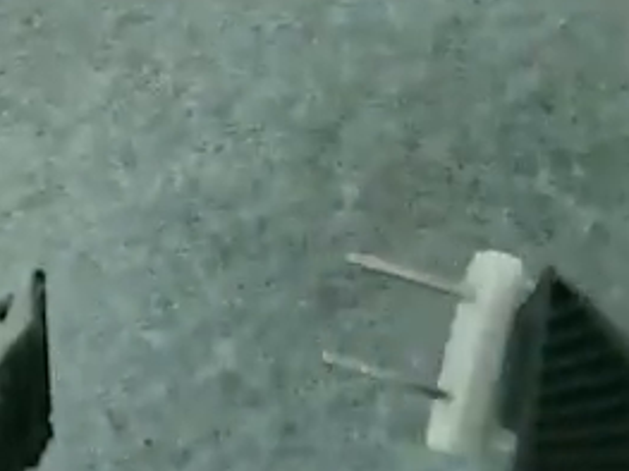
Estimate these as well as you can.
Operator: At what distance from the camera does the point at (355, 225) appear (cm)? Leave out the unit.
Robot: 35.6
Operator: The point at (8, 37) — depth (cm)? Leave out the unit.
Robot: 42.2
Operator: Camera-to-point at (60, 180) range (cm)? Leave out the unit.
Robot: 38.0
Operator: What's the camera's distance to the point at (431, 130) (cm)? Leave out the unit.
Robot: 37.2
Operator: Could you estimate how far the point at (159, 27) is from the camera (cm)? Leave out the unit.
Robot: 41.4
Operator: Find the real distance, not the image one, between the point at (60, 180) and the point at (431, 130). Give it in cm. Leave out the unit.
Robot: 13.1
Operator: How far is the point at (355, 225) away from the point at (8, 37) (cm)? Leave out the unit.
Robot: 17.0
